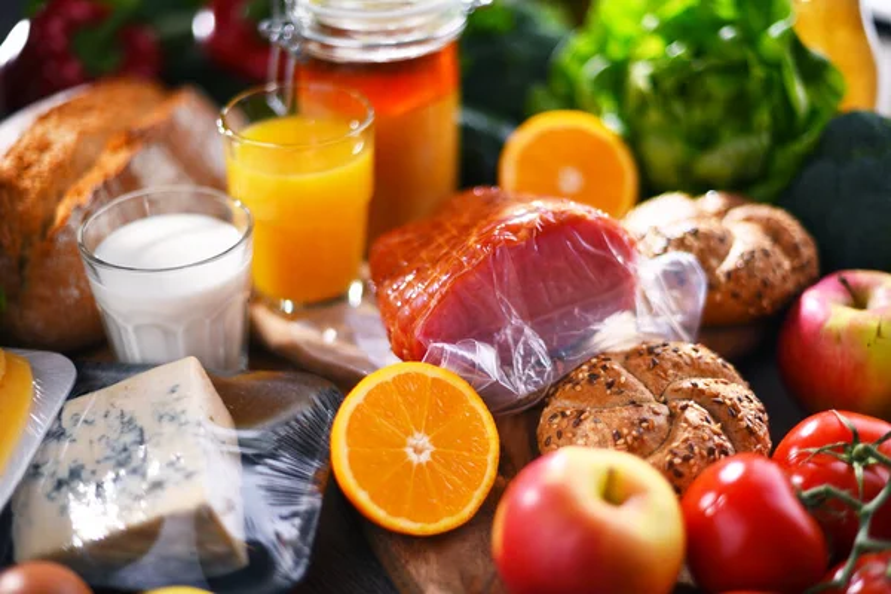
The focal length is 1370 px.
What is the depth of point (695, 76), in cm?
74.5
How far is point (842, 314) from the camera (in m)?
0.636
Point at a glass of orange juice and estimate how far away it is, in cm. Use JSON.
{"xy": [302, 187], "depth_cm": 66.4}
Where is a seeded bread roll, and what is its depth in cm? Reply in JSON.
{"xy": [657, 409], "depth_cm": 58.3}
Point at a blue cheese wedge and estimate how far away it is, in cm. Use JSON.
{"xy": [137, 483], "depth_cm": 54.8}
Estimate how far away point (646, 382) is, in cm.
59.9
